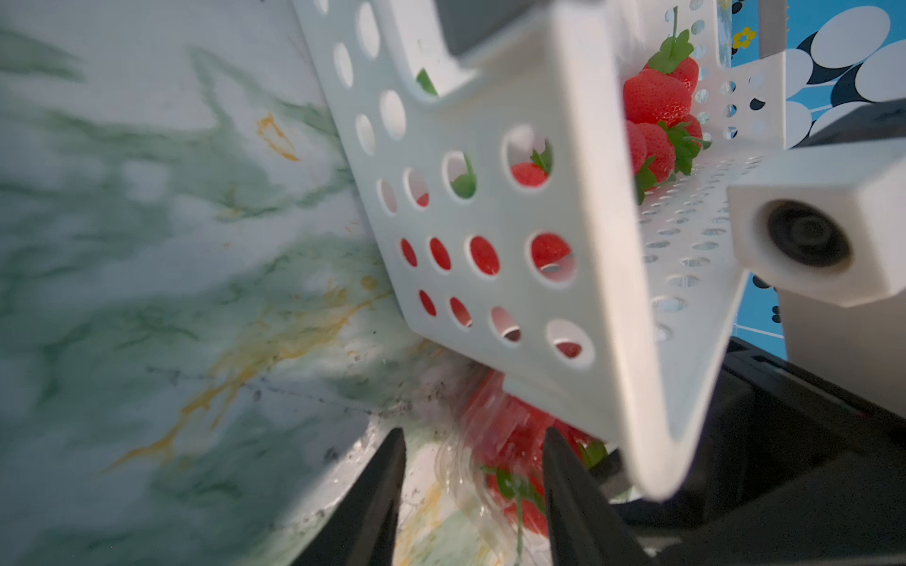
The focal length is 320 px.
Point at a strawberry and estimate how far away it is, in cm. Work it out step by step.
Pixel: (658, 144)
Edge pixels: (652, 124), (668, 177)
Apparent size = sqrt((668 - 652)**2 + (177 - 124)**2) = 55 px
Real size ~ 3.2 cm
Depth = focal length * real size / apparent size = 320 * 3.2 / 55 = 18.6 cm
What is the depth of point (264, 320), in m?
0.084
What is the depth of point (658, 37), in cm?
25.5
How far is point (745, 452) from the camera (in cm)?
11.4
